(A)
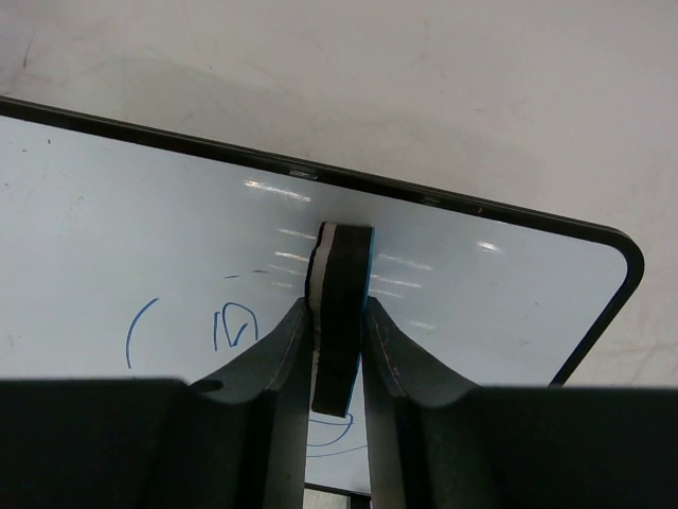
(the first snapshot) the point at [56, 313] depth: 21 centimetres
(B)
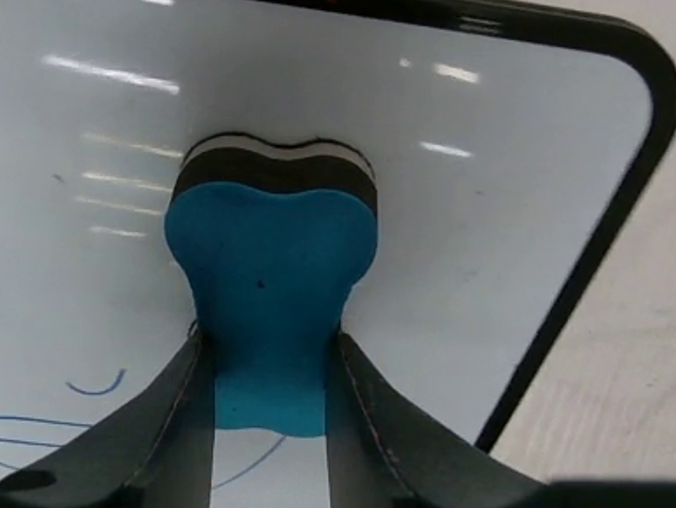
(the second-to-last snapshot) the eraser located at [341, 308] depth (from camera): 13 centimetres
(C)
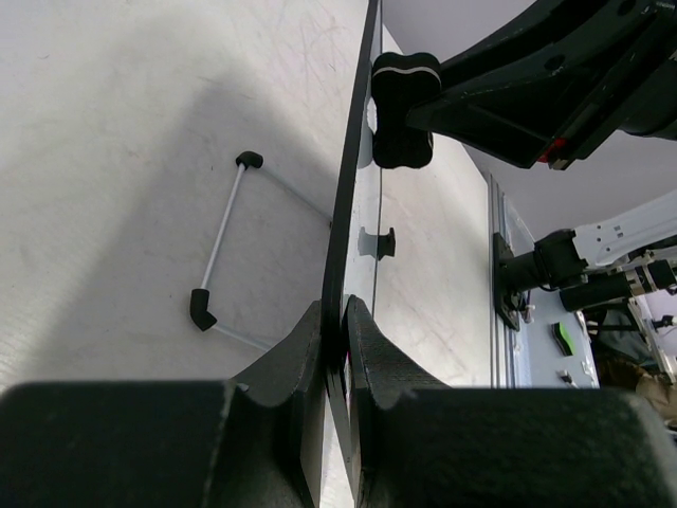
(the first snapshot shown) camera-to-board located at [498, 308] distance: 16 centimetres
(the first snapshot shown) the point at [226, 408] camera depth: 4 centimetres
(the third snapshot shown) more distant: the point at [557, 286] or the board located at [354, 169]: the point at [557, 286]
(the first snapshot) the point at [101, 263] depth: 19 centimetres
